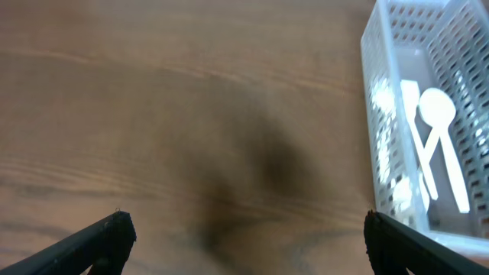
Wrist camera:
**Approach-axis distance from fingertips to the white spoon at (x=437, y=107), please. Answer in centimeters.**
~23.8 centimeters

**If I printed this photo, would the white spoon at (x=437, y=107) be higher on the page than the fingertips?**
yes

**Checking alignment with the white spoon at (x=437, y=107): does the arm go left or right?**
right

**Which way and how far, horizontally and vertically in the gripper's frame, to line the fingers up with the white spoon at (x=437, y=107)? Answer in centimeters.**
25.1 centimeters to the right and 3.4 centimeters down

